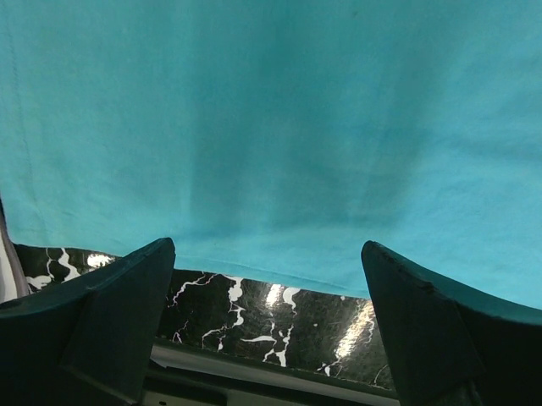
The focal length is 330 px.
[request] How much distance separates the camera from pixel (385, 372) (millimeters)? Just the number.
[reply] 235
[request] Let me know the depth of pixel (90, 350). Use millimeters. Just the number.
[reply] 81
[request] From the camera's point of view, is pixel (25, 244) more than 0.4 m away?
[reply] No
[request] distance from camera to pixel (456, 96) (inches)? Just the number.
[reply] 5.2
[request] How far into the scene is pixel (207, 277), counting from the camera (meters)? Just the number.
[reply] 0.197
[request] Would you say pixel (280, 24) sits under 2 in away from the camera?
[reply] No
